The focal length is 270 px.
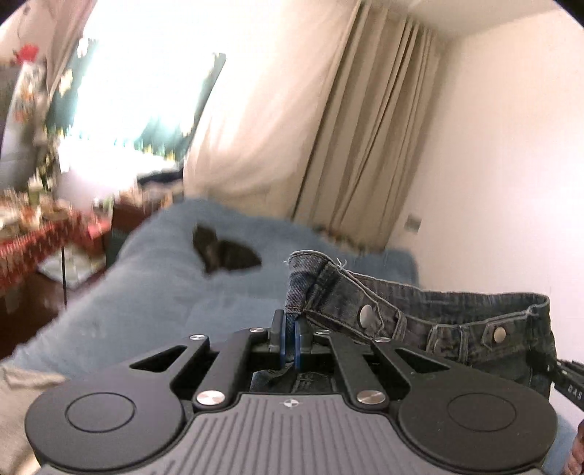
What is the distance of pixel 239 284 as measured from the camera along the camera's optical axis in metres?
1.05

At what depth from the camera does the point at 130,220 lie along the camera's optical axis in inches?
64.01

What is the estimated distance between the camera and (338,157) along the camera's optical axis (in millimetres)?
1813

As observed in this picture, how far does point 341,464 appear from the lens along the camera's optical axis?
3.9cm

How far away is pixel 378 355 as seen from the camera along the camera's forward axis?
0.09 metres

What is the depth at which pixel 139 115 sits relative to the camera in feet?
5.40

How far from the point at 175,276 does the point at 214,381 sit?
95.4 cm

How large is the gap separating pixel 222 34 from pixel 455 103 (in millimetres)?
1810

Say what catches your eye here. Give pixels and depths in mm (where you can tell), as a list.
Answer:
- jeans [420, 322]
- blue duvet [153, 303]: 728 mm

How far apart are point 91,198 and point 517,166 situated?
3039mm

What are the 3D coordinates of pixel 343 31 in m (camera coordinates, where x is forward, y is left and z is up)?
(1.480, -0.372, 1.645)

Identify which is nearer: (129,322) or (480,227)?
(129,322)

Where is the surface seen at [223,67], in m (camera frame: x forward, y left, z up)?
(1.569, 0.507, 1.340)

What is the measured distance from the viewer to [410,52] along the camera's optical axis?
1.57 meters

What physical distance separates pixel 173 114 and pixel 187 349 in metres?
2.09

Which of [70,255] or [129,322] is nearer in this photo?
[129,322]

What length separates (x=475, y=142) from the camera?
1298 mm
